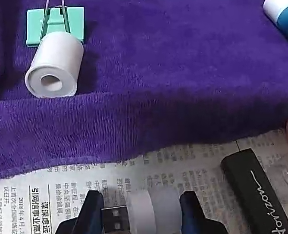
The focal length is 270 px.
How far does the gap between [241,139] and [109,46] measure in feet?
0.361

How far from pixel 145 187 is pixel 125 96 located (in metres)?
0.050

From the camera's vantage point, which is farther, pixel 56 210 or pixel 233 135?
pixel 233 135

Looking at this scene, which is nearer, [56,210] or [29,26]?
[56,210]

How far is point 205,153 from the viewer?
0.496ft

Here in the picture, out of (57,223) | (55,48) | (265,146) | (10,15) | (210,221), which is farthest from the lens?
(10,15)

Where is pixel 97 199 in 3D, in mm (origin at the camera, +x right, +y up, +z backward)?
(-20, -35, -109)

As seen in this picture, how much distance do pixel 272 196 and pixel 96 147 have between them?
0.098m

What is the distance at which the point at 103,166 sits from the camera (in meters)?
0.137

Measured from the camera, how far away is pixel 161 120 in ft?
0.421

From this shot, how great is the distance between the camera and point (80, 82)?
0.160m

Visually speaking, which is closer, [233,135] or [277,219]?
[277,219]

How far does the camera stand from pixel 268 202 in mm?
126

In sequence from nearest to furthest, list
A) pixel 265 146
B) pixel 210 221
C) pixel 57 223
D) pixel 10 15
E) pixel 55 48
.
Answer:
pixel 210 221, pixel 57 223, pixel 55 48, pixel 265 146, pixel 10 15

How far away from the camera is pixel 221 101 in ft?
0.427

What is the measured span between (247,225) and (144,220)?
6.4 cm

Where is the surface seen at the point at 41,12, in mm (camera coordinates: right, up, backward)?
(-71, 74, -166)

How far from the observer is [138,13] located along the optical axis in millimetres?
211

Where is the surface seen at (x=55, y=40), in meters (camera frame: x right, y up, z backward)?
(-0.050, 0.044, -0.140)

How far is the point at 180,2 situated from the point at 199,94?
0.148 metres

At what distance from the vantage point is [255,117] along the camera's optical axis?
0.488ft

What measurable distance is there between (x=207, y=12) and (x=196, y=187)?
171 mm

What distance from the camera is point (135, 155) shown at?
14.1 centimetres
